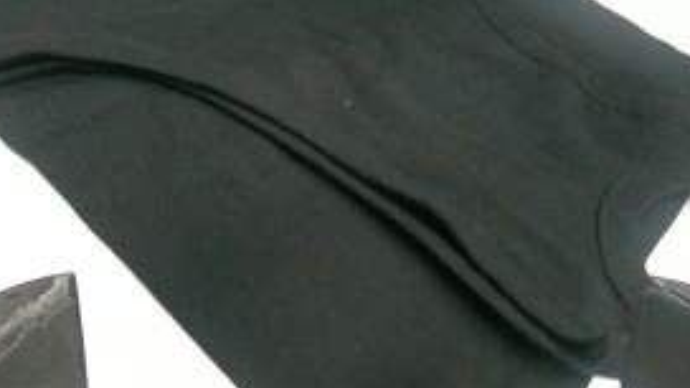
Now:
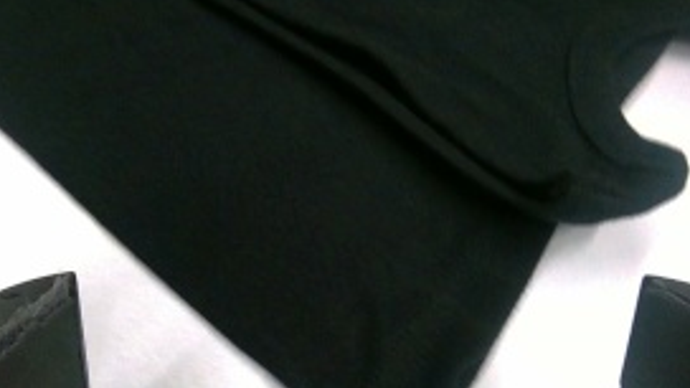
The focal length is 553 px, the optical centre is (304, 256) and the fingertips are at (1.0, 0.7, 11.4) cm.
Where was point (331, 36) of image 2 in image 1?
[398, 191]
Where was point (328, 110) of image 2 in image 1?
[393, 255]
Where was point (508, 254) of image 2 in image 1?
out of view
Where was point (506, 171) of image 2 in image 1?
[548, 324]
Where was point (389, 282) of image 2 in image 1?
out of view
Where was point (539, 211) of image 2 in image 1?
[578, 365]
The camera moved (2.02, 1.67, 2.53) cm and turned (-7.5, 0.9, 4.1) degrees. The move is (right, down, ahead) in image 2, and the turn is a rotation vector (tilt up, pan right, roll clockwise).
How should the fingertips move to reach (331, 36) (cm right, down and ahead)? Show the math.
Match in image 1: (398, 191)
Lens distortion: small
With the camera's turn undone = (398, 191) rotated by (7.5, -0.9, -4.1) degrees = (384, 110)
Shift in y = 110 − 36 = 74 px
Pixels from centre = 110 − 256 = -146 px
Depth = (focal length × move down − pixels from centre × move ahead) / shift = (553 × 1.67 − (-146) × 2.53) / 74 = (923.51 − (-369.38)) / 74 = 1292.89 / 74 = 17.5 cm
Right of the camera = (x − centre x) × depth / focal length = (331 − 304) × 17.5 / 553 = 0.9 cm
Down from the camera = (y − centre y) × depth / focal length = (36 − 256) × 17.5 / 553 = -7.0 cm
From the fingertips = (right, down, depth) − fingertips = (0.9, -7.0, 17.5) − (1.0, 0.7, 11.4) = (-0.1, -7.7, 6.1) cm
If I closed now, would that point be between the fingertips? no
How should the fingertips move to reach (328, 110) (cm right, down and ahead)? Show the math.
Match in image 1: (393, 255)
Lens distortion: small
With the camera's turn undone = (393, 255) rotated by (7.5, -0.9, -4.1) degrees = (382, 176)
Shift in y = 176 − 110 = 66 px
Pixels from centre = 176 − 256 = -80 px
Depth = (focal length × move down − pixels from centre × move ahead) / shift = (553 × 1.67 − (-80) × 2.53) / 66 = (923.51 − (-202.4)) / 66 = 1125.91 / 66 = 17.1 cm
Right of the camera = (x − centre x) × depth / focal length = (328 − 304) × 17.1 / 553 = 0.7 cm
Down from the camera = (y − centre y) × depth / focal length = (110 − 256) × 17.1 / 553 = -4.5 cm
From the fingertips = (right, down, depth) − fingertips = (0.7, -4.5, 17.1) − (1.0, 0.7, 11.4) = (-0.3, -5.2, 5.7) cm
If I closed now, would that point be between the fingertips? no
